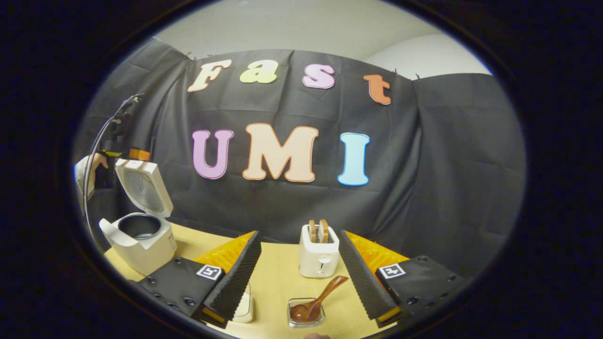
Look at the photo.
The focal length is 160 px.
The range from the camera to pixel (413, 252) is 55.4 centimetres.
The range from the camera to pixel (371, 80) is 79.5 centimetres.
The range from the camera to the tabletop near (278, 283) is 37.2 centimetres.
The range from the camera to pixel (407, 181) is 71.0 centimetres.
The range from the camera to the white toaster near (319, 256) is 38.4 centimetres.
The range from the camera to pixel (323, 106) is 76.7 centimetres.
